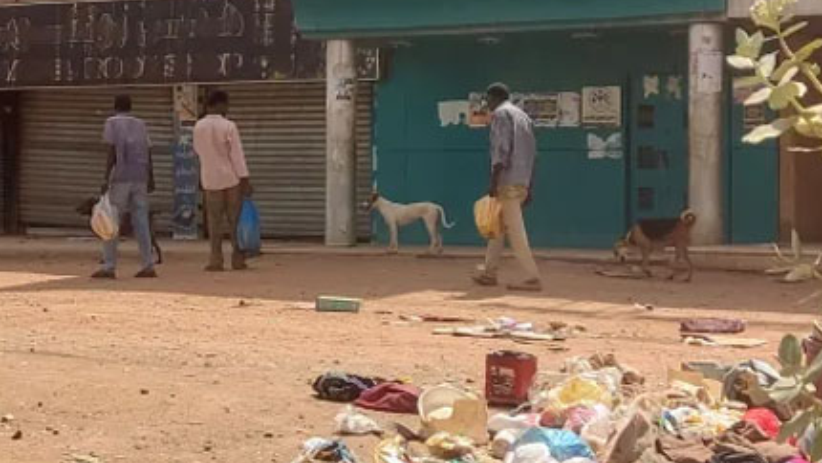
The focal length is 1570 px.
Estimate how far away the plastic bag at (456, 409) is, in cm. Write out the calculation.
Edge pixels: (417, 412), (487, 412)
True span: about 29.6 cm
Span in the image = 487 - 417 = 70 px
Depth = focal length * true span / span in the image = 1570 * 29.6 / 70 = 663.9 cm
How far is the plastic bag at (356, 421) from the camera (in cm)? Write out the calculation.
Edge pixels: (334, 429), (384, 429)
True span: about 21.0 cm
Span in the image = 384 - 334 = 50 px
Depth = focal length * true span / span in the image = 1570 * 21.0 / 50 = 659.4 cm
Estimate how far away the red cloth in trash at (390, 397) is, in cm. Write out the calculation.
Edge pixels: (352, 403), (418, 410)
True span: about 30.7 cm
Span in the image = sqrt((418 - 352)^2 + (410 - 403)^2) = 66 px
Depth = focal length * true span / span in the image = 1570 * 30.7 / 66 = 730.3 cm
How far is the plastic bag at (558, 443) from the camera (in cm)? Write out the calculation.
Edge pixels: (523, 432), (594, 456)
True span: about 27.4 cm
Span in the image = sqrt((594 - 523)^2 + (456 - 432)^2) = 75 px
Depth = focal length * true span / span in the image = 1570 * 27.4 / 75 = 573.6 cm
